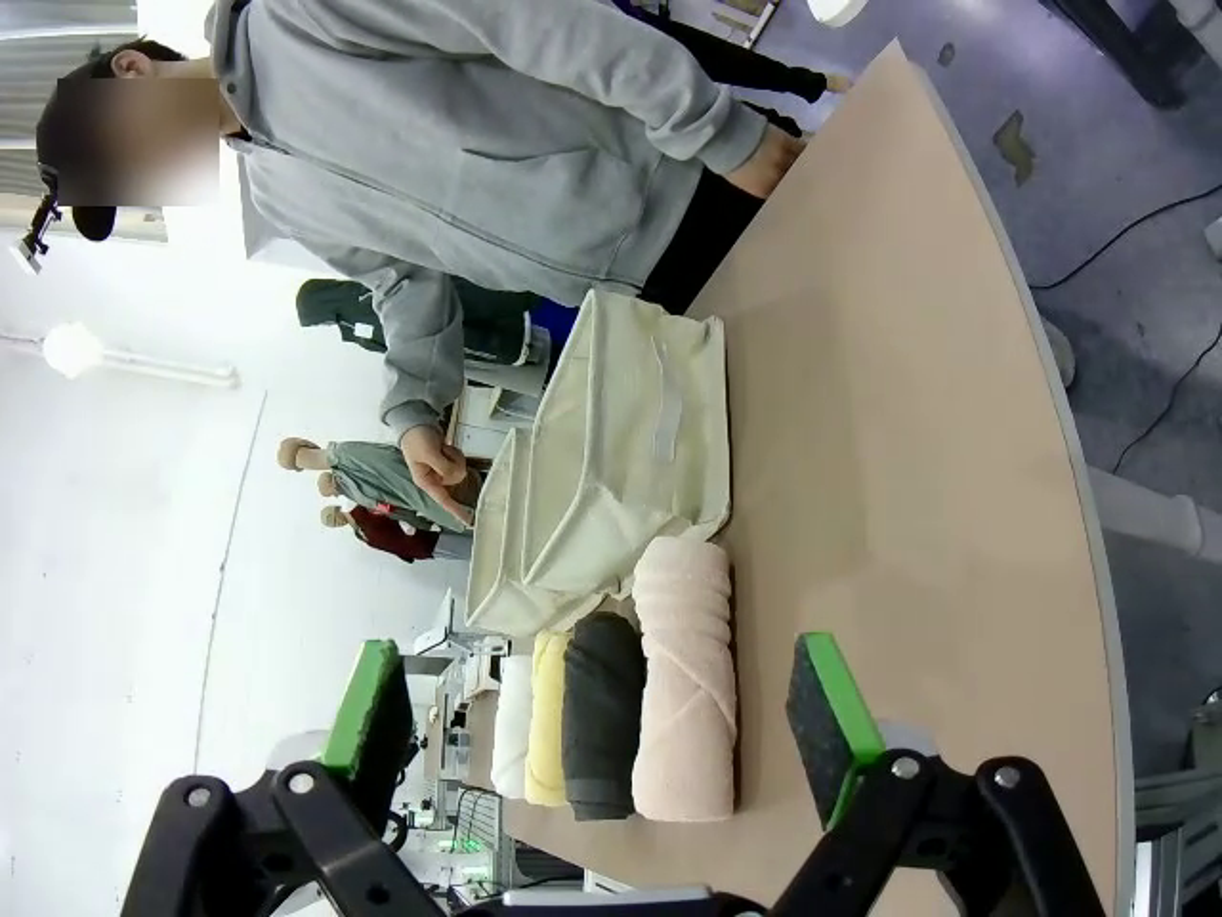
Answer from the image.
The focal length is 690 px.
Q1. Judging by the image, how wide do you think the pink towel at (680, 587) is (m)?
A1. About 0.065 metres, judging by the image.

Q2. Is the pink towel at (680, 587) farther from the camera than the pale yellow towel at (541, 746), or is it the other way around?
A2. The pale yellow towel.

